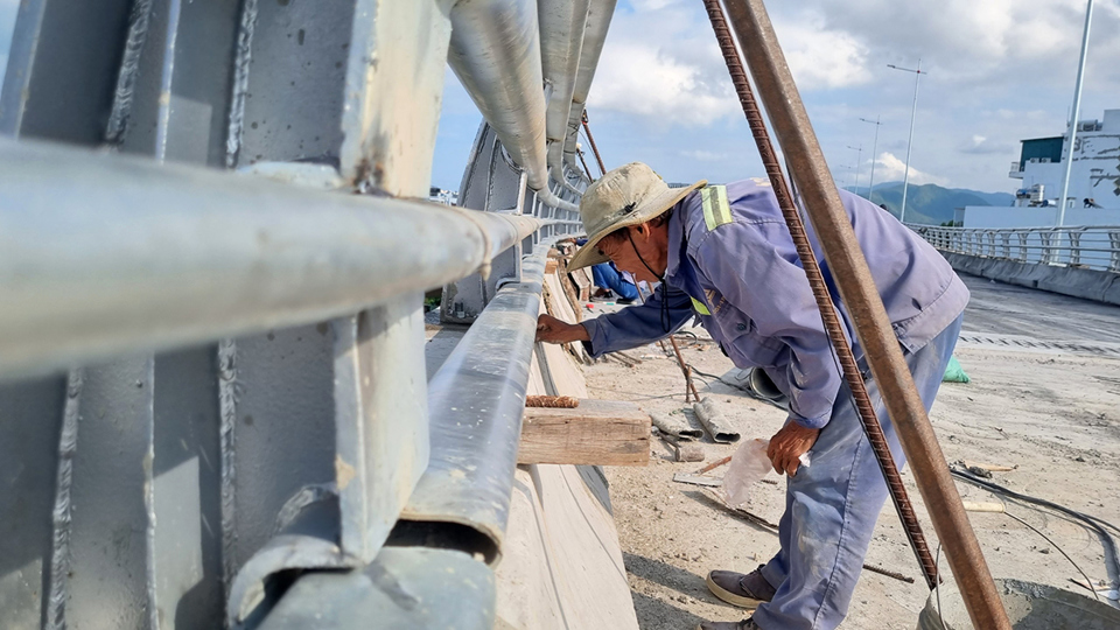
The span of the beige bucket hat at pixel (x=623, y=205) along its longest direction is 0.4 m.
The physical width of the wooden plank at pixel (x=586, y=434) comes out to 0.1 m.
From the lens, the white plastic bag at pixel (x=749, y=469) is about 2.4 m away.
